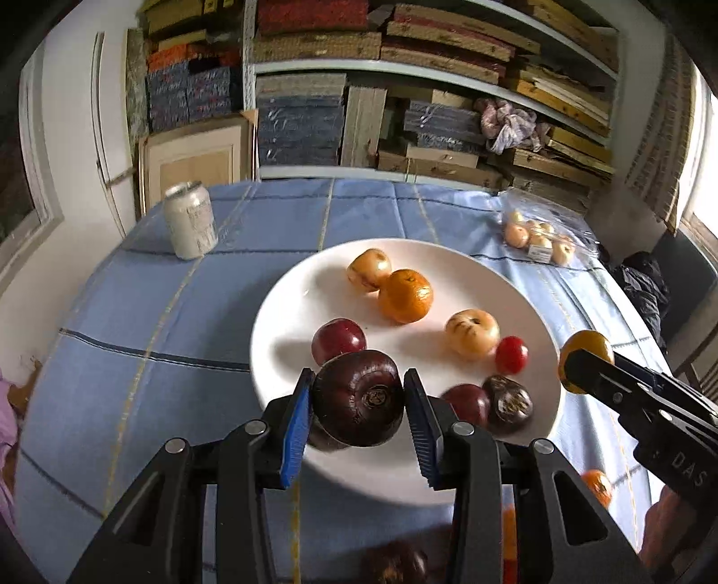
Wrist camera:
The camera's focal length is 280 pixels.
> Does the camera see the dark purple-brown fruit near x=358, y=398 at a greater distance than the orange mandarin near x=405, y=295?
no
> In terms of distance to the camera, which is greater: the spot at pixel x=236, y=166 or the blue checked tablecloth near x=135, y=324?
The spot at pixel x=236, y=166 is deeper.
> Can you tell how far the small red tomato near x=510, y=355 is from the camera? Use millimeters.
The small red tomato near x=510, y=355 sits about 196 millimeters away.
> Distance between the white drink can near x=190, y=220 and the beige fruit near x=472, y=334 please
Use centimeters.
Roughly 31.7 centimeters.
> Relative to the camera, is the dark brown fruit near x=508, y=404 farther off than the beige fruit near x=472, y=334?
no
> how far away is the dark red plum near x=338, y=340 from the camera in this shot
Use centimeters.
It's about 18.5 centimeters away.
